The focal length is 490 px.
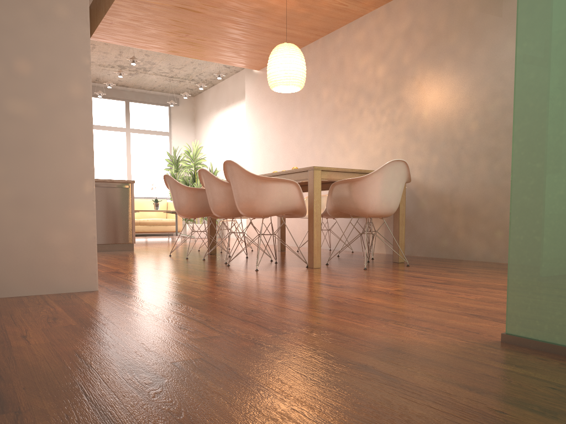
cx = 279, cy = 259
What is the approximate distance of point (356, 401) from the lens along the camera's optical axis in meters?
1.05

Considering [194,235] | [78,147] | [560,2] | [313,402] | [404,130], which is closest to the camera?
[313,402]

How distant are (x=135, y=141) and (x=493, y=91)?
28.6ft

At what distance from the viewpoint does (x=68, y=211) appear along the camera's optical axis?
8.51ft

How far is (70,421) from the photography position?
0.94 m

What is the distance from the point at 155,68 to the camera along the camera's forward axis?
31.8 feet

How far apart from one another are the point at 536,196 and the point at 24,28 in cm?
246

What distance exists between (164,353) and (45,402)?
414 mm

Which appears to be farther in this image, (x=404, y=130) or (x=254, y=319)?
(x=404, y=130)

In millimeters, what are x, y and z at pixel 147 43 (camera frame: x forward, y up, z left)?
(6634, 2940, 1787)

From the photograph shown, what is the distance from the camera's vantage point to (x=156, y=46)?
6.76 m

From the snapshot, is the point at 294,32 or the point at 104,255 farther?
the point at 294,32

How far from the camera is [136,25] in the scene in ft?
19.8

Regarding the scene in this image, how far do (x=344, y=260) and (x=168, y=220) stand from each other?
5.95 meters

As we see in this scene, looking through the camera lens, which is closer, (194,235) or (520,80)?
(520,80)

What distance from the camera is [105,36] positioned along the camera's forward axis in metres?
6.39

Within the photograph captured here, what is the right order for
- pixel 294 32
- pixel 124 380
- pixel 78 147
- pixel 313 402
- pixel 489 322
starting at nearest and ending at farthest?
pixel 313 402
pixel 124 380
pixel 489 322
pixel 78 147
pixel 294 32

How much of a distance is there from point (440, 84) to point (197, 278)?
10.7ft

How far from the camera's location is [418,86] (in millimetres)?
5101

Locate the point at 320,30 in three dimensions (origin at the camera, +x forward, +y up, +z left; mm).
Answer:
(6184, 2910, -527)

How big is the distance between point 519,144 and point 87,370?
4.59 ft

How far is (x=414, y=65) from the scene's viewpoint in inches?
202

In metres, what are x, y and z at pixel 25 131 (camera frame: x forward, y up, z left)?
(2.46, 0.65, 1.28)
